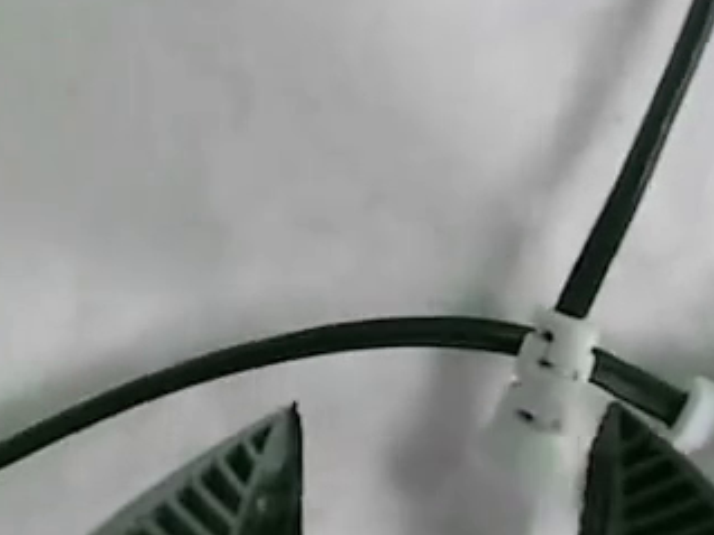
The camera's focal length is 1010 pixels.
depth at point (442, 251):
14.2 centimetres
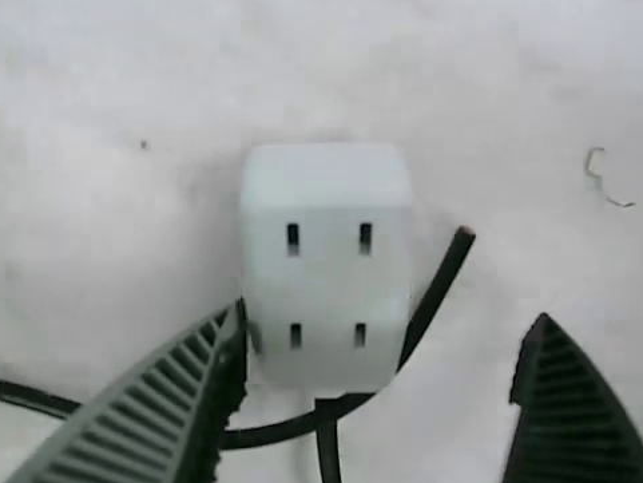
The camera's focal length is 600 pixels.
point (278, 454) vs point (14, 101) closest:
point (14, 101)
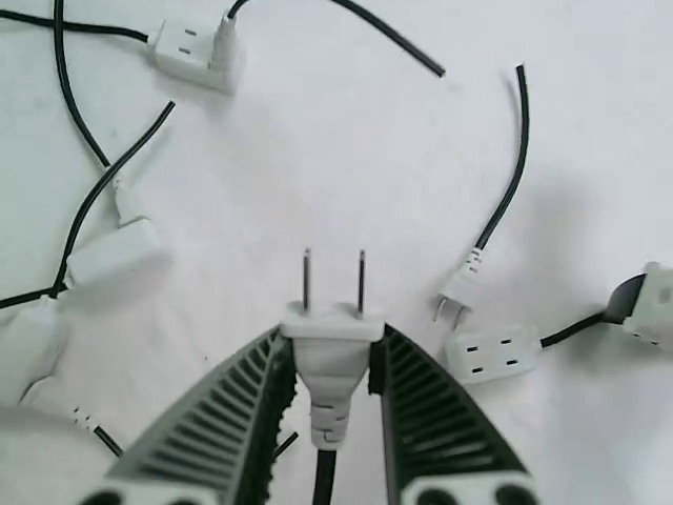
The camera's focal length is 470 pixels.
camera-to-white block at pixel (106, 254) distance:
27.4 centimetres
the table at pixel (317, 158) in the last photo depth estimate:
30.9 centimetres
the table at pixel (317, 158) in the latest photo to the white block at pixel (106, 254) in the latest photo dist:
13.9 centimetres
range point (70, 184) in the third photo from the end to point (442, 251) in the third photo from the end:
5.2 centimetres
